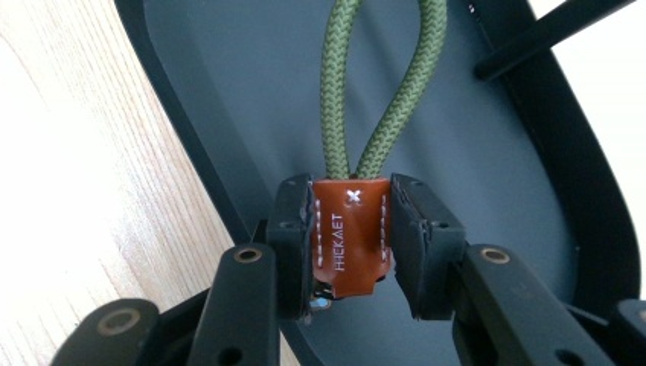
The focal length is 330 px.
From this vantage point, how far off is the black oval tray at (488,153)? Measure in cm. Roughly is fine.
Answer: It's roughly 17 centimetres from the lens.
How far does the black oval tray at (488,153) sit from point (372,177)? Measure in cm. Roughly is fine.
Answer: ~10 centimetres
What depth would a depth sensor at the camera report for point (527,31)? Measure in cm. Roughly is fine.
Answer: About 13 centimetres.
How far are point (168,221) and point (503,296) from each other? Measure in cm. Roughly is fine.
Answer: My estimate is 14 centimetres.
Work out how far point (54,301) is from the camera's viewpoint. Measure in cm. Roughly is fine.
Answer: Roughly 15 centimetres.
